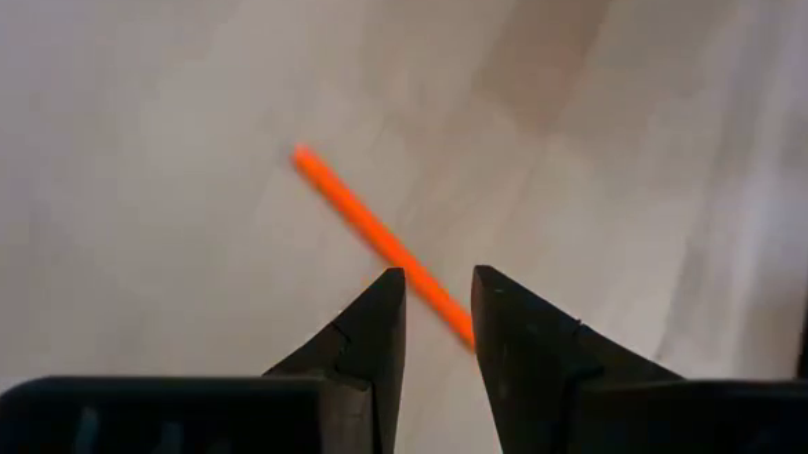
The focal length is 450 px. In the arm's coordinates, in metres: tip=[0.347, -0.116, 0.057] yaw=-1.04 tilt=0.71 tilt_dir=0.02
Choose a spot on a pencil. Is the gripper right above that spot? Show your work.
Pencil: at (370, 233)
Where the gripper would land: (348, 301)
Offset right in the picture ≈ 0.008 m
Offset up in the picture ≈ 0.025 m
Picture right, in the arm's axes = (cos(yaw), sin(yaw)) = (cos(-1.04), sin(-1.04)) = (0.506, -0.862)
Picture up, in the arm's axes = (-sin(yaw), cos(yaw)) = (0.862, 0.506)
Move = offset right × picture right + offset up × picture up = 0.008 × (0.506, -0.862) + 0.025 × (0.862, 0.506) = (0.026, 0.006) m
Goal = tip + move = (0.347, -0.116) + (0.026, 0.006) = (0.373, -0.110) m
Length of the move = √(0.026² + 0.006²) = 0.027 m
Lined up (within 0.02 m)? 0.027 ≥ 0.02, so no
